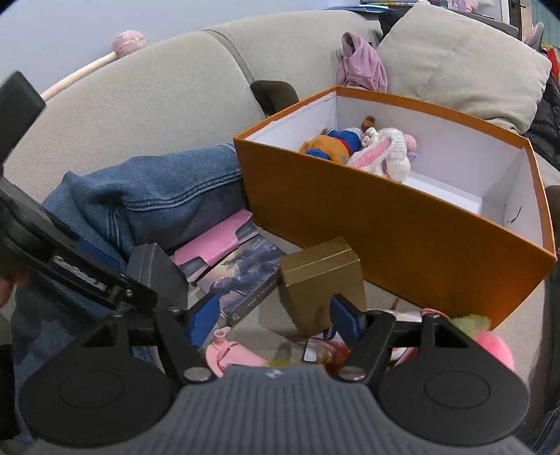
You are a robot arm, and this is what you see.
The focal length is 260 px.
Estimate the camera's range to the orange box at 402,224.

172 mm

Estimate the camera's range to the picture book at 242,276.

254 mm

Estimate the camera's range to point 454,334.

69 mm

